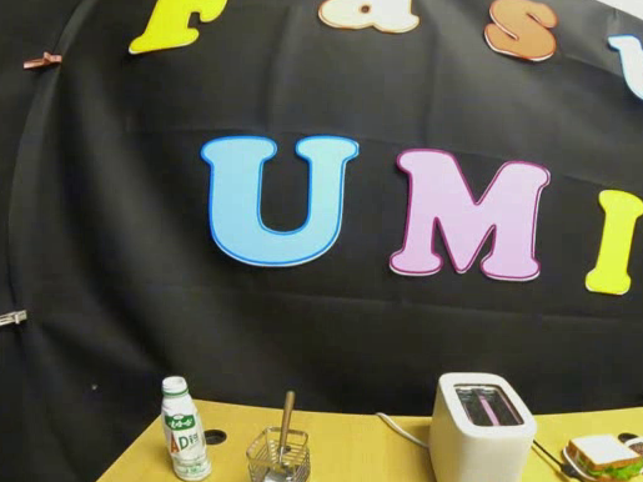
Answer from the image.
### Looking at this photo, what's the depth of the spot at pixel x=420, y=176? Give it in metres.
0.85 m

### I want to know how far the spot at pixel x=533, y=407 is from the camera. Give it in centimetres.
85 cm

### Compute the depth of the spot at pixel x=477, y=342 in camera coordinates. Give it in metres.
0.86 m

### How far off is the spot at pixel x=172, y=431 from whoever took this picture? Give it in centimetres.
51 cm

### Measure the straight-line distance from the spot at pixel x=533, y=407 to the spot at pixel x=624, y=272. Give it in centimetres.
47 cm

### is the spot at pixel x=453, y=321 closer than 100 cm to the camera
yes

